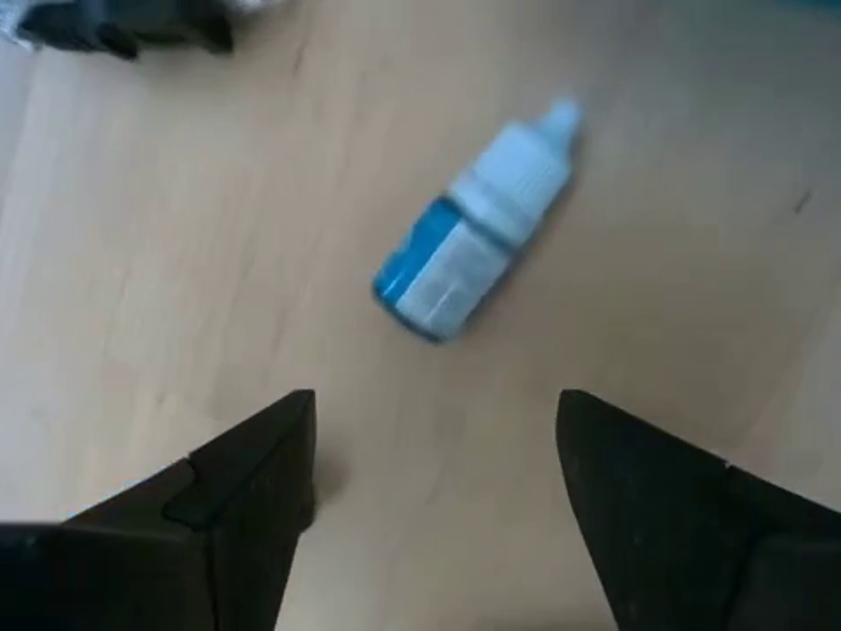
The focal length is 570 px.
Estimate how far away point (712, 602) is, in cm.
6.4
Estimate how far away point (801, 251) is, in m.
0.094
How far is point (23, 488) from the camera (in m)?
0.167
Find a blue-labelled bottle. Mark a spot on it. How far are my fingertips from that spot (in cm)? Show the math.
Where the fingertips would meet: at (439, 420), depth ≈ 11.0 cm
Blue-labelled bottle: at (473, 228), depth ≈ 9.9 cm
Ahead = object depth − fingertip depth = 9.9 − 11.0 = -1.1 cm
Right of the fingertips ≈ 0.5 cm
Down from the fingertips ≈ -3.5 cm
Total distance = √(ahead² + right² + down²) = √((-1.1)² + 0.5² + (-3.5)²) = 3.7 cm
